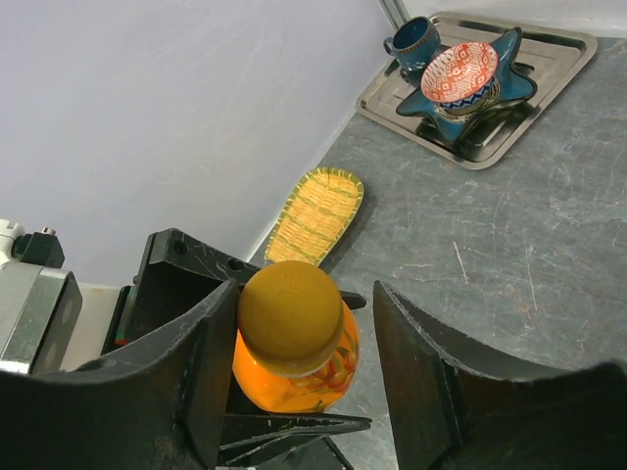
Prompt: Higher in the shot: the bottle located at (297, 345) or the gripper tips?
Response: the gripper tips

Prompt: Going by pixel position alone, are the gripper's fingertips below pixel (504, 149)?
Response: yes

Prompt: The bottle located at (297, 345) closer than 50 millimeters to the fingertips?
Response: yes

